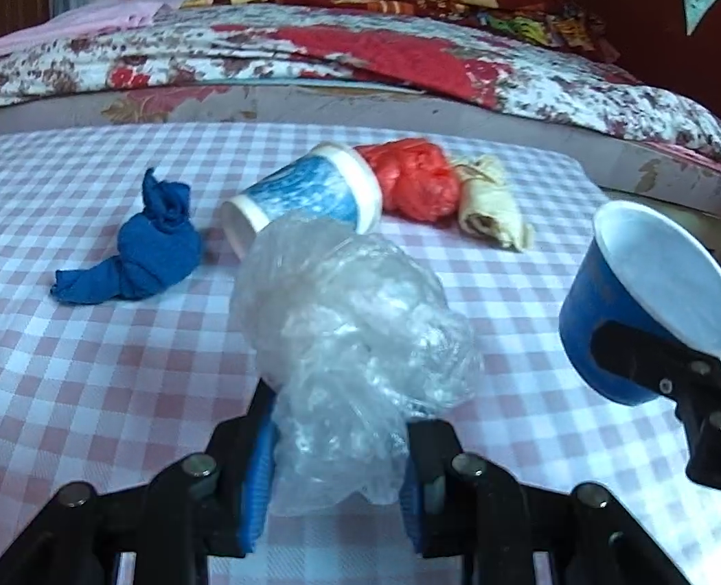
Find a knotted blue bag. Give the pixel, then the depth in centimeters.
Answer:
[145,251], 21.7 centimeters

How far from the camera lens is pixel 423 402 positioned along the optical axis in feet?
0.323

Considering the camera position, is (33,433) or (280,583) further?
(33,433)

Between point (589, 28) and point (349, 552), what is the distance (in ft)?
5.353

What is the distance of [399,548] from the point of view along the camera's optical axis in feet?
0.491

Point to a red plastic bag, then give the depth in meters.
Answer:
(413, 182), 0.308 meters

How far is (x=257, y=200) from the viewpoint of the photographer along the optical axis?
0.233 m

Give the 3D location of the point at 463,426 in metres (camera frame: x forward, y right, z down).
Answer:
(0.199, 0.052, 0.067)

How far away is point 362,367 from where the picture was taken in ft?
0.310

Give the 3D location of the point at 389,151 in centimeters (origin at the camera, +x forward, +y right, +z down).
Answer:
(31.6, 2.4, -11.0)

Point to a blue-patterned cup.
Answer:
[302, 199]

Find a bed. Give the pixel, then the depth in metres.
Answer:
(345, 52), 0.495 metres

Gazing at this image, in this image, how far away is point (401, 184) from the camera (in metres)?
0.310

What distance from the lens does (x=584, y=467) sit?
0.182 m

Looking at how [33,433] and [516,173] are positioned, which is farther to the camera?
[516,173]

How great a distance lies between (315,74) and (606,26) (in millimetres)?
1342

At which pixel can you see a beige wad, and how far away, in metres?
(488,202), 0.303 metres

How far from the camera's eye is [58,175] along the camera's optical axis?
0.330 metres

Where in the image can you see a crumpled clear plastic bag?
(351, 319)

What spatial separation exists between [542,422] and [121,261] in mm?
252

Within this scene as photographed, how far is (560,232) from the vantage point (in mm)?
349

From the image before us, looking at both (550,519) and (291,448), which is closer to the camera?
(550,519)

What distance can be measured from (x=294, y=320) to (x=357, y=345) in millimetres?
16
